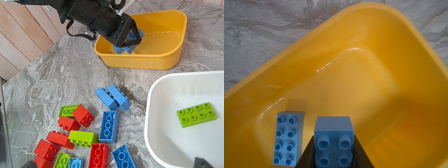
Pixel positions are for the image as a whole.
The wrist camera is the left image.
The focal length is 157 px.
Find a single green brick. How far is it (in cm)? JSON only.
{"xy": [196, 114], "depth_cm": 30.5}
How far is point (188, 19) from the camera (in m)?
0.48
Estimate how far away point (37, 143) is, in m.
0.38
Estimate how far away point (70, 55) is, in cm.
60.5
